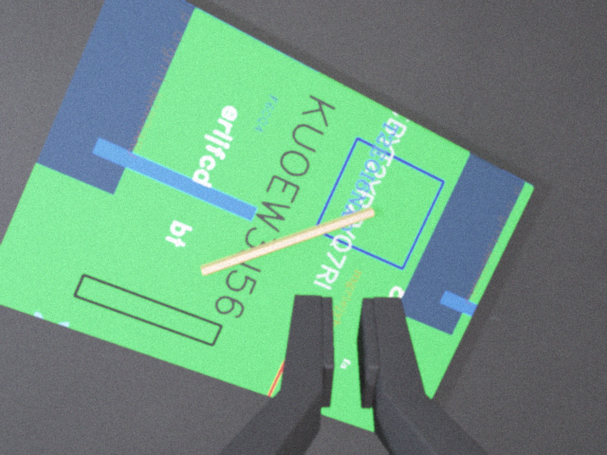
1. gripper has to go left to reach the driver bit? Return JSON.
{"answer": true}
2. If the hand keeps moving straight where it points, how far until the fingertips are level with the book, in centimetres? Return JSON.
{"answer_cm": 9.4}
3. How much reach is still needed along the approach axis to get level with the driver bit, in centimetres? Return JSON.
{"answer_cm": 8.0}
4. Find the depth of pixel x=498, y=275. Measure in centimetres. Return JSON.
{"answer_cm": 25.8}
5. Can you tell me the distance from the gripper's fingers to pixel x=377, y=452, in centimetres? Return JSON.
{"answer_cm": 16.7}
6. How far would my fingertips travel in a straight line to get to pixel x=336, y=313, in centimetres? Return JSON.
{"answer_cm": 11.0}
7. left or right for the book
Return JSON.
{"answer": "left"}
8. Compute the lateral displacement of pixel x=498, y=275 from the center of the fingertips. Measure in centimetres. Return JSON. Use signs: + is left.
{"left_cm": -8.5}
